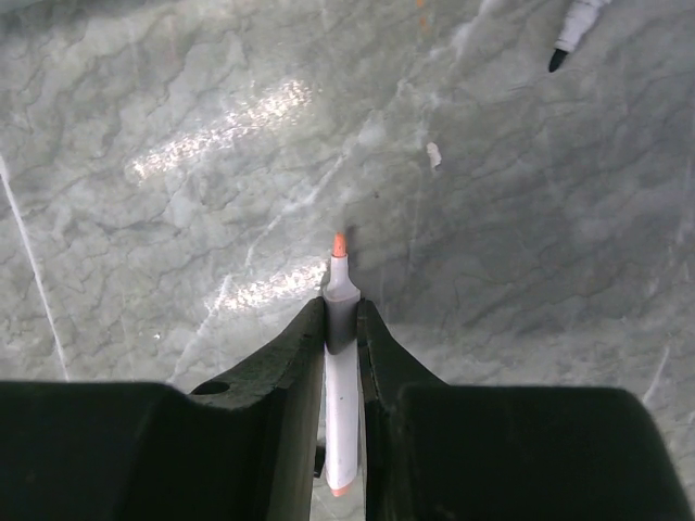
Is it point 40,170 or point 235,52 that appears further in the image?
point 40,170

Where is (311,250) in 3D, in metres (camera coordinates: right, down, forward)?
(-0.015, -0.003, 0.146)

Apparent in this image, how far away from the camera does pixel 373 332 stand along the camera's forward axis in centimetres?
11.0

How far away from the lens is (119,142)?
0.14 metres

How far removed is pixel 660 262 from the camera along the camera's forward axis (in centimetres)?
12.8

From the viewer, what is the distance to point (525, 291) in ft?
0.46

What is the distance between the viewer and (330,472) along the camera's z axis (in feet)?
0.57

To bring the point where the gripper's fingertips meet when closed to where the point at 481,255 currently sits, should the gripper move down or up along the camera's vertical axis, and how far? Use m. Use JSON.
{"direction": "up", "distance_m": 0.019}

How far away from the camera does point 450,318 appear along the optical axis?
0.15 m

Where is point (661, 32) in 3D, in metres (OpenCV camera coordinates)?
(0.077, -0.057, 0.107)

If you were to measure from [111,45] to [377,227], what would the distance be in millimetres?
100

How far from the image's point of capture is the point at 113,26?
128 mm

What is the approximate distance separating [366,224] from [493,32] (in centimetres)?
6.5

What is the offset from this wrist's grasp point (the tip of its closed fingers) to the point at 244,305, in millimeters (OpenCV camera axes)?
(-36, -1, 10)

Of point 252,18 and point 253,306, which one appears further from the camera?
point 253,306

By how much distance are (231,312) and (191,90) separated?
0.257ft

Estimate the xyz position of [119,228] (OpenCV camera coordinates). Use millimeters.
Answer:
(-86, -11, 155)

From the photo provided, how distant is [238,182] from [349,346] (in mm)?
67

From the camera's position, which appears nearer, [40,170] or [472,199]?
[472,199]

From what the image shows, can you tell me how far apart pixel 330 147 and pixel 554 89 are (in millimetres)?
65

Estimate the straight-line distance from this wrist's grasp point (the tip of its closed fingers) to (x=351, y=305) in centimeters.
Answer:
0.8

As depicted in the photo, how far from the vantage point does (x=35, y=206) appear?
15.8 centimetres

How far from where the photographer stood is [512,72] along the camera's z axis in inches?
4.55

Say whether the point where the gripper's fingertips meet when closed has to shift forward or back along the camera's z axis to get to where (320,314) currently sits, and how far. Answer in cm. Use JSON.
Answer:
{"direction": "back", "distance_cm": 1.9}

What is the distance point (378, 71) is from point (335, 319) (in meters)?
0.08
